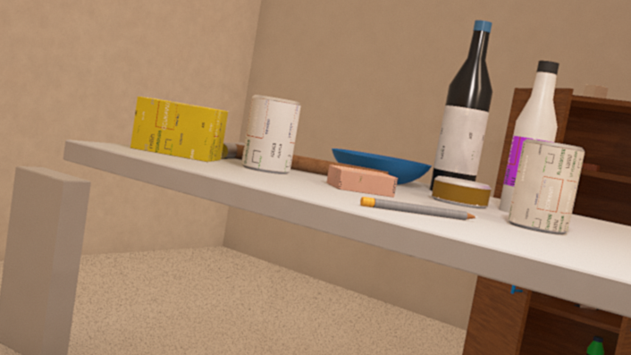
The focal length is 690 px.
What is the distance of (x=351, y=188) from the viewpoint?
954 millimetres

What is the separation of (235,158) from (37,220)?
1.325 meters

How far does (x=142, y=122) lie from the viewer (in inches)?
40.67

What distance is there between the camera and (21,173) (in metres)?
2.289

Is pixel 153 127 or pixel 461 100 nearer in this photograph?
pixel 153 127

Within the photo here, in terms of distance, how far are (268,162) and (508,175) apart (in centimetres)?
36.2

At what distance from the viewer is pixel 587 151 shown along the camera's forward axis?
238.7 centimetres

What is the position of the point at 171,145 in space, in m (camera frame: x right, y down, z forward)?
(-0.214, -0.048, 1.029)

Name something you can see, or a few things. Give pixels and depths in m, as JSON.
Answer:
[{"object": "marker", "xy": [416, 208], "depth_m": 0.811}, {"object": "can", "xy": [461, 192], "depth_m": 1.007}, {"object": "box", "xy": [361, 181], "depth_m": 0.956}]

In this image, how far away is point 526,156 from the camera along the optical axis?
858 millimetres

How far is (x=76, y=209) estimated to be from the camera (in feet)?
7.306

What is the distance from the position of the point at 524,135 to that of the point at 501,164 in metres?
1.291

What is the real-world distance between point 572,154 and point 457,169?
35.2 cm

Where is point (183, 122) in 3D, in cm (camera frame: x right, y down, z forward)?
(-19.5, -8.0, 102.5)

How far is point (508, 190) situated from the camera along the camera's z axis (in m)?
1.043

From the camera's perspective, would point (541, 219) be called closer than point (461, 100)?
Yes

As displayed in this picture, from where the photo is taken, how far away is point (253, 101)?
102.7cm
